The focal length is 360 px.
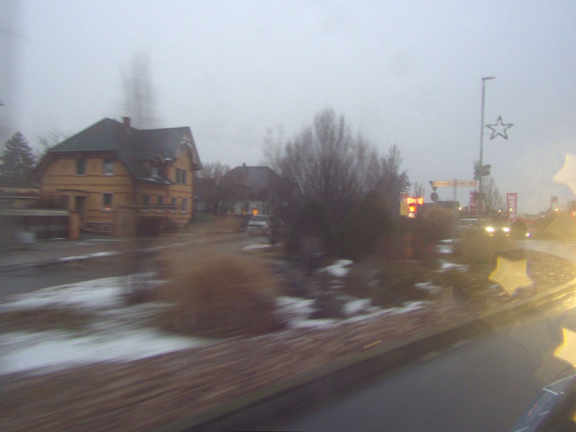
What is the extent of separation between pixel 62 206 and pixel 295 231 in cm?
2113

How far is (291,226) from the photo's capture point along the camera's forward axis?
9414 mm

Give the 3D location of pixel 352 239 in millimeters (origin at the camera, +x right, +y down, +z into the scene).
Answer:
(2101, 746, 11943)

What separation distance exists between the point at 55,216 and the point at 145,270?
18638mm

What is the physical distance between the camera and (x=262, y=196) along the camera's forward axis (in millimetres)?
16957

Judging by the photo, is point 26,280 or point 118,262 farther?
point 26,280

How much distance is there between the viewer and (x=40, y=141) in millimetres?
39035

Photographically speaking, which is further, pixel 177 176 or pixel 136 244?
pixel 177 176

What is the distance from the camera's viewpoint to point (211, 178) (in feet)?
157

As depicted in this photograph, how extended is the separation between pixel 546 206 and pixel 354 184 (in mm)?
57077

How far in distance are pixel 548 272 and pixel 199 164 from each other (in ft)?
108

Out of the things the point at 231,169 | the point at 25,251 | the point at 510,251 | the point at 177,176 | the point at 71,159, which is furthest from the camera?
the point at 231,169

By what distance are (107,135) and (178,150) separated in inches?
1117

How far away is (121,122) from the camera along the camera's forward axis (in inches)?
251

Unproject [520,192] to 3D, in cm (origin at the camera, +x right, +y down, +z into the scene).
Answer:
(3569, -347, 5725)

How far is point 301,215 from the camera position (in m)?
9.39

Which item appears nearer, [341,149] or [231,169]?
[341,149]

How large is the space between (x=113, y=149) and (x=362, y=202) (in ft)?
26.9

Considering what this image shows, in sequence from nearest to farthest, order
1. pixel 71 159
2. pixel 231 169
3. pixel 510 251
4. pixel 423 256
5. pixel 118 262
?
pixel 118 262 < pixel 423 256 < pixel 510 251 < pixel 71 159 < pixel 231 169

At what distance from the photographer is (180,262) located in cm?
490

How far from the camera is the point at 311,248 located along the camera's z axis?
9.50 m

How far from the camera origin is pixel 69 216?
2231 cm

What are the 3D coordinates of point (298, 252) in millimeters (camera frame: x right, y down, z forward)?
(283, 935, 9451)
